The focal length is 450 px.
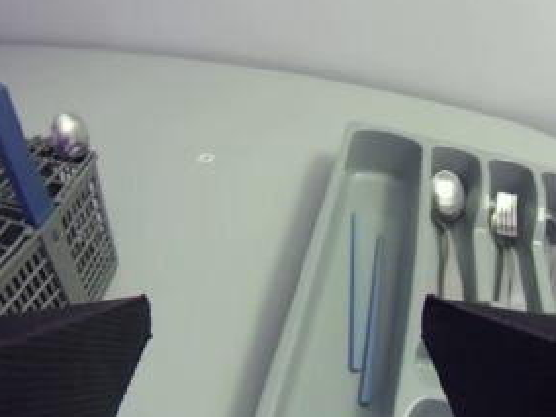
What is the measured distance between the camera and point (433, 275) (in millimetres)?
386

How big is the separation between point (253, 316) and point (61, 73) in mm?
580

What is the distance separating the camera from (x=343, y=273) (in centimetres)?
38.6

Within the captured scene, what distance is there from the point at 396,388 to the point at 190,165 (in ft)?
1.094

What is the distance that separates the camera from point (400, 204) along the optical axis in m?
0.458

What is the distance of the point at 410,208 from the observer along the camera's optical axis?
0.417 m

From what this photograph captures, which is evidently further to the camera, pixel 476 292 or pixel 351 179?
pixel 351 179

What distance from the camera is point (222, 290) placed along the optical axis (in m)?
0.368

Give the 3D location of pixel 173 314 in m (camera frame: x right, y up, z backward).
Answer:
(-0.085, -0.085, -0.346)

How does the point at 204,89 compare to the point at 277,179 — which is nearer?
the point at 277,179

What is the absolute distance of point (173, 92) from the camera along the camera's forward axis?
24.68 inches

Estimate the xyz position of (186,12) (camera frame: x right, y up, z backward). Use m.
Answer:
(-0.154, 0.326, -0.684)

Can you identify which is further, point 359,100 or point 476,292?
point 359,100

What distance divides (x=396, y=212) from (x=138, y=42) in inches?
22.31

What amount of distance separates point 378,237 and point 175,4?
52.6 centimetres

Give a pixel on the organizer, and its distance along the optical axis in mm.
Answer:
(329, 374), 309 mm

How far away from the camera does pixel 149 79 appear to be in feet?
2.173

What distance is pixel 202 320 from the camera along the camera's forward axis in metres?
0.345
